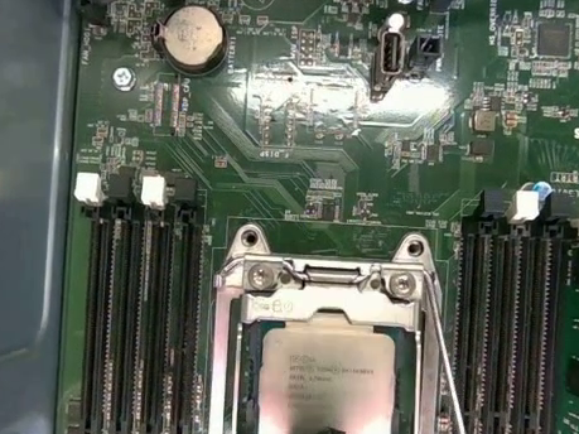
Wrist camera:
Determine whether the round coin battery is narrower than 50 mm.
(1) Yes
(2) No
-> 1
In the actual world, the thin retention lever @ (448, 375) is how far from the round coin battery @ (192, 37)?
(1) 621 mm
(2) 233 mm
(3) 380 mm
(4) 142 mm
-> 4
Where along the depth axis is the cpu, counting from the camera?
(1) 289 mm
(2) 515 mm
(3) 162 mm
-> 3
From the camera, how far is the round coin battery?
(1) 240 mm
(2) 166 mm
-> 2
